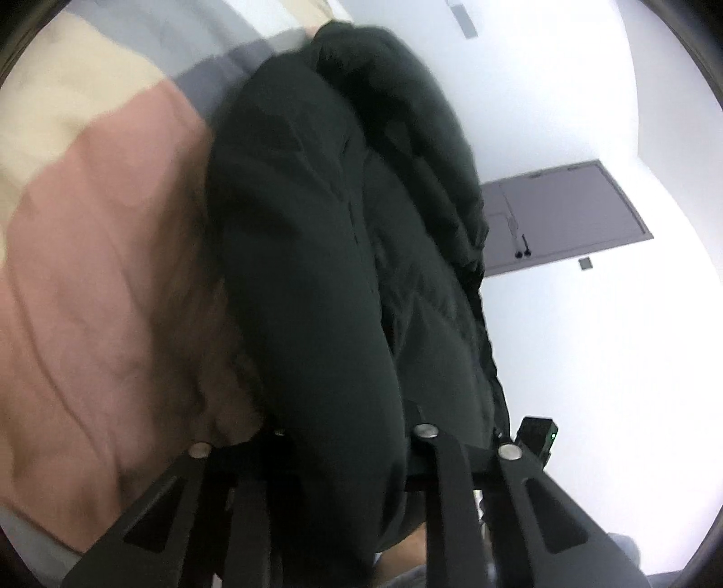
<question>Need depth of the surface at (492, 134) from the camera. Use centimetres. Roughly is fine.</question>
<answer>164</answer>
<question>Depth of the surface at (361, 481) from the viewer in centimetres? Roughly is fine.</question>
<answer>7</answer>
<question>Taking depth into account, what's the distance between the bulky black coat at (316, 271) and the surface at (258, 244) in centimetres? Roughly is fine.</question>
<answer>2</answer>
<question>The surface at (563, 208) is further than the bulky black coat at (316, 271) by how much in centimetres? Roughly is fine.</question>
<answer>146</answer>
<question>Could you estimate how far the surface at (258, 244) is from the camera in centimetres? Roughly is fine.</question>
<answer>8</answer>
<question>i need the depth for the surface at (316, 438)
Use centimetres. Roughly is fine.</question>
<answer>7</answer>
